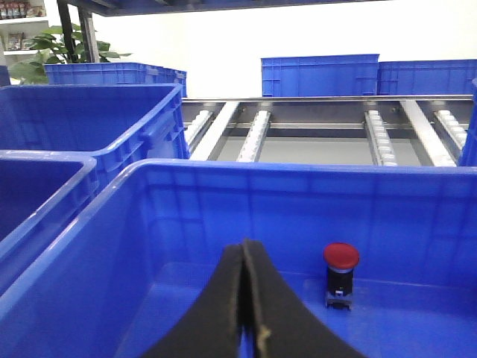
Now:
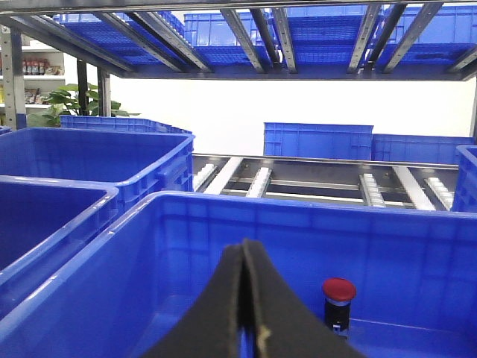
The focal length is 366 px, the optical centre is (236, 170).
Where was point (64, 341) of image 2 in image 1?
[44, 341]
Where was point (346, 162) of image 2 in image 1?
[350, 99]
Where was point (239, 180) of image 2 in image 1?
[237, 126]
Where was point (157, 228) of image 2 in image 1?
[143, 200]
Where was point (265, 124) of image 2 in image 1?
[262, 60]
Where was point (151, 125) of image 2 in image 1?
[141, 69]
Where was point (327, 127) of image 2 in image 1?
[329, 58]
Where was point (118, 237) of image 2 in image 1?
[96, 219]
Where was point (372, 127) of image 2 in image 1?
[378, 55]
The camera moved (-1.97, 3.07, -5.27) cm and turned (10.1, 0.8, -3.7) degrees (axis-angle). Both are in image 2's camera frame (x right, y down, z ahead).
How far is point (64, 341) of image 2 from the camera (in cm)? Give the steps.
Match in image 1: (44, 341)
Lens distortion: small
Without the rotation = (44, 341) rotated by (-10.1, -0.8, 3.7) degrees = (3, 414)
Shift in y = 414 − 341 = 73 px
Pixels from centre = 414 − 170 = 244 px
Depth = (focal length × move down − pixels from centre × move ahead) ÷ shift = (366 × 3.07 − 244 × (-5.27)) ÷ 73 = (1123.62 − (-1285.88)) ÷ 73 = 2409.5 ÷ 73 = 33.0 cm
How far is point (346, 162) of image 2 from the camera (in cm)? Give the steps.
Match in image 1: (350, 99)
Lens distortion: small
Without the rotation = (350, 99) rotated by (-10.1, -0.8, 3.7) degrees = (345, 172)
Shift in y = 172 − 162 = 10 px
Pixels from centre = 172 − 170 = 2 px
Depth = (focal length × move down − pixels from centre × move ahead) ÷ shift = (366 × 3.07 − 2 × (-5.27)) ÷ 10 = (1123.62 − (-10.54)) ÷ 10 = 1134.16 ÷ 10 = 113.4 cm
